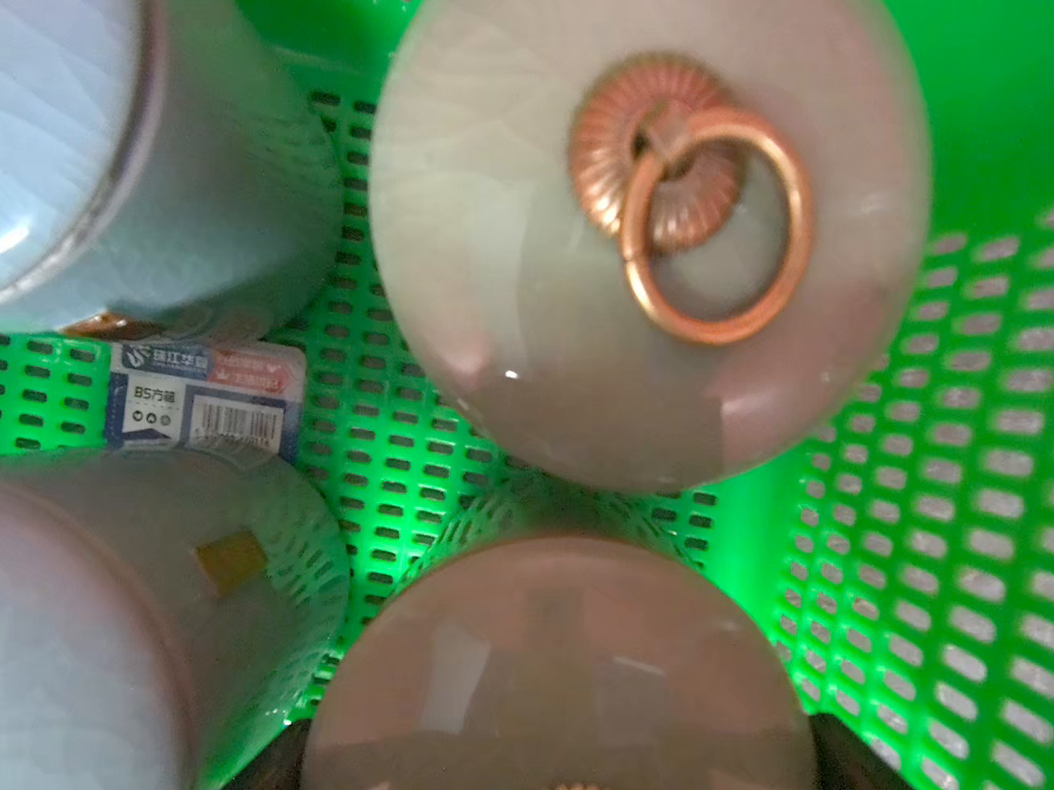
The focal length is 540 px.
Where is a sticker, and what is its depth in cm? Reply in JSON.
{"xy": [198, 397], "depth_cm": 15.7}
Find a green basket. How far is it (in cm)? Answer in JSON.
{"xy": [1019, 567], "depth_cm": 9.7}
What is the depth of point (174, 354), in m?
0.156
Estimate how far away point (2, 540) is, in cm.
7.5
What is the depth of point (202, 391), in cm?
15.7
